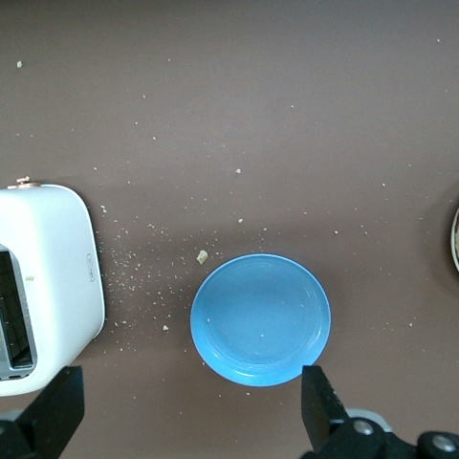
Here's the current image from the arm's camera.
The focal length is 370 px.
fingertip distance (the blue plate at column 259, row 313): 0.39 metres
horizontal and vertical gripper correction for the toaster at column 24, row 234: left: 0.19 metres, up: 0.04 metres
TCP approach offset of the toaster at column 24, row 234: 0.21 metres
